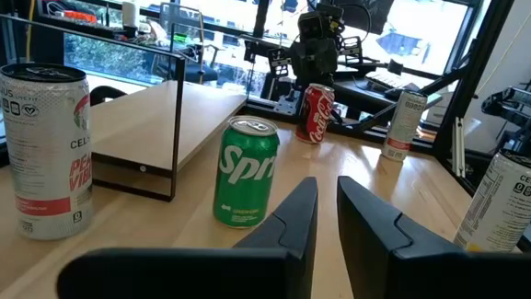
Actual length of the red can at x=319, y=96, please. (in m) Just the number. -> 0.124
How about the red can at x=319, y=96, does it exceed 0.2 meters across? Answer yes or no. -> no
Along the viewing direction, how far away is the white can at x=520, y=178 in m? Just the number. -> 0.300
How far is it from the red can at x=319, y=96 over to the white can at x=520, y=178 in m? Just the number. -> 0.387
